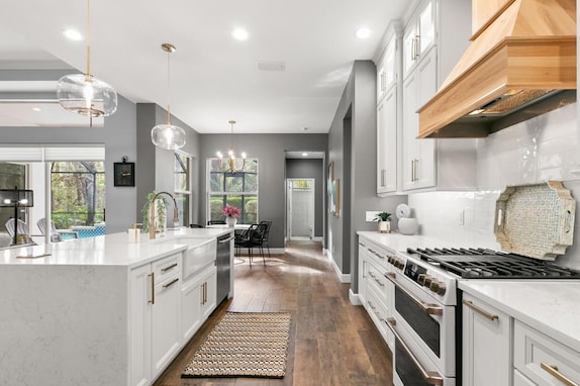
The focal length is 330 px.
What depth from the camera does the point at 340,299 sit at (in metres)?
4.18

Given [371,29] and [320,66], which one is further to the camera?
[320,66]

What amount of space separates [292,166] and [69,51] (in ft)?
23.8

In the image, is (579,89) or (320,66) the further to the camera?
(320,66)

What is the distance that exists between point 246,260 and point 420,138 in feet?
18.2

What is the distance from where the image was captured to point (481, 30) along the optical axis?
180 centimetres

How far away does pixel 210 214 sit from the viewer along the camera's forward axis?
8.57 metres

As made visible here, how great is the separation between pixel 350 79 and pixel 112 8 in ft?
9.13

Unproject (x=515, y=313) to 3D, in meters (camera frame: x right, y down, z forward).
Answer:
(0.70, 0.38, 1.01)

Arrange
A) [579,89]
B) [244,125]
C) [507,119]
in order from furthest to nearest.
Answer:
1. [244,125]
2. [507,119]
3. [579,89]

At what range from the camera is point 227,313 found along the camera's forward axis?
3627mm

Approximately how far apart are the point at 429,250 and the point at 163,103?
205 inches

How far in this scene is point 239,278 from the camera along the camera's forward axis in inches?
213

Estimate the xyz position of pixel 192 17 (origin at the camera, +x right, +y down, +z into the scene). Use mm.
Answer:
(-885, -1594, 3099)

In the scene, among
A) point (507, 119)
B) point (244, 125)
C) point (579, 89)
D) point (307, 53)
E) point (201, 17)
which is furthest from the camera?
point (244, 125)

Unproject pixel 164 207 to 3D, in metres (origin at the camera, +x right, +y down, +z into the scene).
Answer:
(-1.19, 0.14, 3.20)

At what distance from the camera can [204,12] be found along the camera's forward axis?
3.01 metres

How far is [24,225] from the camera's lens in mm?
6316

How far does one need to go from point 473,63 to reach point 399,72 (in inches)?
66.3

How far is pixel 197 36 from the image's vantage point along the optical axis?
11.3ft

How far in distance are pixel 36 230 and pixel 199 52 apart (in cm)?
514

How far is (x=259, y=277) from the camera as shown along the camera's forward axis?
17.9ft
